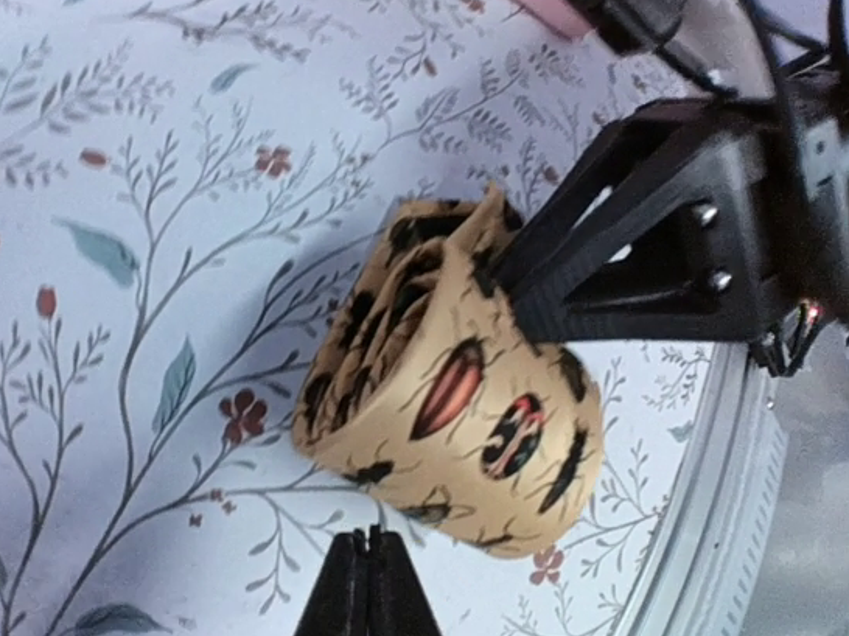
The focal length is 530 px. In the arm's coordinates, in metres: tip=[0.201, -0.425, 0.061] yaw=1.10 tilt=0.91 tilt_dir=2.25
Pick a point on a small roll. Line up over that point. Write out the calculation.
Small roll: at (467, 423)
Where the gripper would land: (275, 525)
Error right in the picture ≈ 0.027 m
Error up in the picture ≈ 0.026 m
Picture right, in the arm's axes = (cos(yaw), sin(yaw)) = (cos(1.10), sin(1.10)) = (0.454, 0.891)
Picture up, in the arm's axes = (-sin(yaw), cos(yaw)) = (-0.891, 0.454)
Move = error right × picture right + error up × picture up = 0.027 × (0.454, 0.891) + 0.026 × (-0.891, 0.454) = (-0.011, 0.036) m
Goal = tip + move = (0.201, -0.425) + (-0.011, 0.036) = (0.190, -0.389) m
Distance to move = √((-0.011)² + 0.036²) = 0.038 m
Lined up before the move (within 0.02 m)? 0.038 ≥ 0.02, so no
